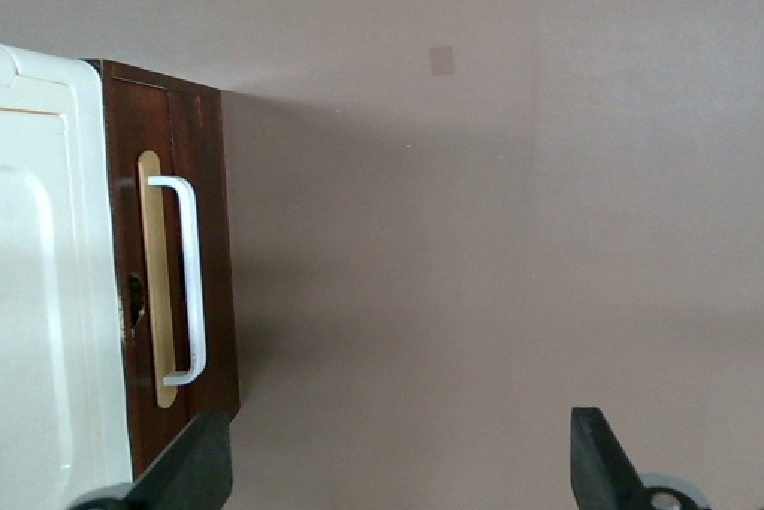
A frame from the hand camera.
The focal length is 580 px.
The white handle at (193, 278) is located 38.9 centimetres from the end effector's fingertips.
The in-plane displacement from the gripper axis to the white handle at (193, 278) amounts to 19.7 centimetres to the left and 6.6 centimetres down.
